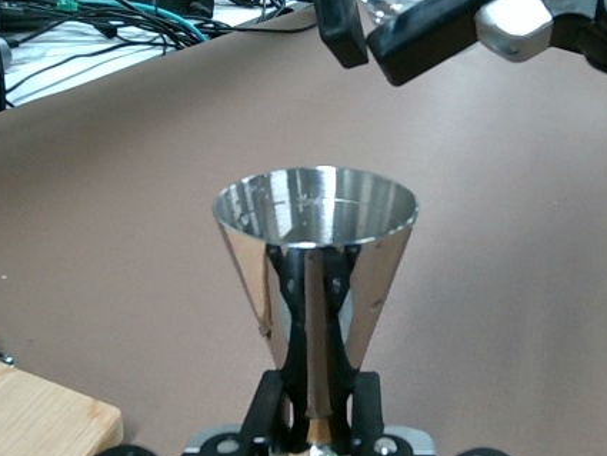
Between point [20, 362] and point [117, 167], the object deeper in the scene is point [117, 167].
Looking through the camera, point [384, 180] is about 13.6 cm away.
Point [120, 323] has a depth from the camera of 31.2 cm.
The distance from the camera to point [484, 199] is 48.2 cm.
